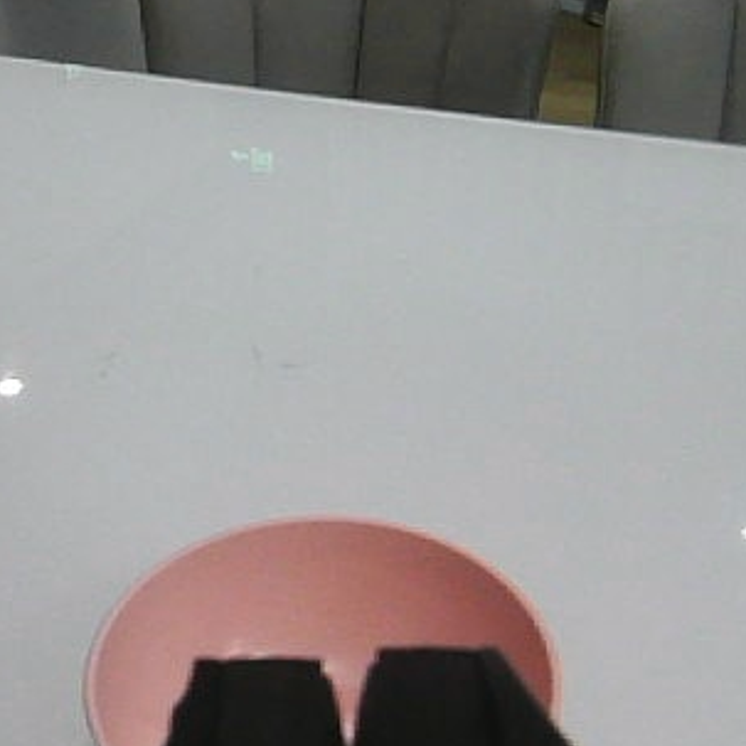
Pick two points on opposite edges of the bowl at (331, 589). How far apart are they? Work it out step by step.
Physical size ≈ 13.3 cm
Edge pixels: (86, 678), (521, 594)
Size in the image = √((521 − 86)² + (678 − 594)²) = 443 px
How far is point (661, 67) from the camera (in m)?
1.182
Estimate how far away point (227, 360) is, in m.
0.607
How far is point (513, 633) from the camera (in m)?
0.369
